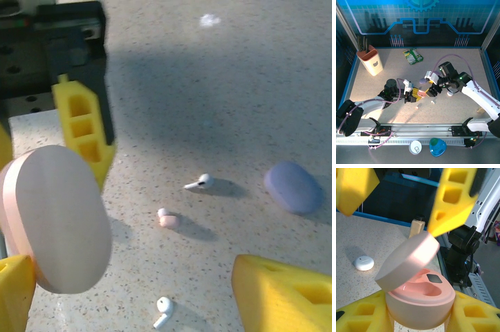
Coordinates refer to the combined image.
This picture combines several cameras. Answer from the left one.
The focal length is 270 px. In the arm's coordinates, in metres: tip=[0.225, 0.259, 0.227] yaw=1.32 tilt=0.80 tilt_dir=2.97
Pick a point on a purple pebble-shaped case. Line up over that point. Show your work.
Purple pebble-shaped case: pixel (293, 187)
Where the gripper would land: (150, 265)
Error right in the image ≈ 0.153 m
Error up in the image ≈ 0.076 m
Image right, in the arm's axes = (cos(yaw), sin(yaw)) = (cos(1.32), sin(1.32)) = (0.248, 0.969)
Image up, in the arm's axes = (-sin(yaw), cos(yaw)) = (-0.969, 0.248)
Move = error right * image right + error up * image up = 0.153 * (0.248, 0.969) + 0.076 * (-0.969, 0.248) = (-0.036, 0.167) m
Goal = tip + move = (0.225, 0.259) + (-0.036, 0.167) = (0.189, 0.426) m
Length of the move = sqrt((-0.036)^2 + 0.167^2) = 0.171 m
Lined up before the move (within 0.02 m)? 0.171 >= 0.02, so no
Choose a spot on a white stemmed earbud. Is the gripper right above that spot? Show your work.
White stemmed earbud: pixel (198, 183)
Where the gripper would land: (150, 265)
Error right in the image ≈ 0.058 m
Error up in the image ≈ 0.088 m
Image right, in the arm's axes = (cos(yaw), sin(yaw)) = (cos(1.32), sin(1.32)) = (0.248, 0.969)
Image up, in the arm's axes = (-sin(yaw), cos(yaw)) = (-0.969, 0.248)
Move = error right * image right + error up * image up = 0.058 * (0.248, 0.969) + 0.088 * (-0.969, 0.248) = (-0.071, 0.078) m
Goal = tip + move = (0.225, 0.259) + (-0.071, 0.078) = (0.154, 0.337) m
Length of the move = sqrt((-0.071)^2 + 0.078^2) = 0.105 m
Lined up (within 0.02 m)? 0.105 >= 0.02, so no
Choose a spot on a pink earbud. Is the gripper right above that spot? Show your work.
Pink earbud: pixel (167, 221)
Where the gripper would land: (150, 265)
Error right in the image ≈ 0.021 m
Error up in the image ≈ 0.047 m
Image right, in the arm's axes = (cos(yaw), sin(yaw)) = (cos(1.32), sin(1.32)) = (0.248, 0.969)
Image up, in the arm's axes = (-sin(yaw), cos(yaw)) = (-0.969, 0.248)
Move = error right * image right + error up * image up = 0.021 * (0.248, 0.969) + 0.047 * (-0.969, 0.248) = (-0.040, 0.032) m
Goal = tip + move = (0.225, 0.259) + (-0.040, 0.032) = (0.185, 0.291) m
Length of the move = sqrt((-0.040)^2 + 0.032^2) = 0.051 m
Lined up (within 0.02 m)? 0.051 >= 0.02, so no
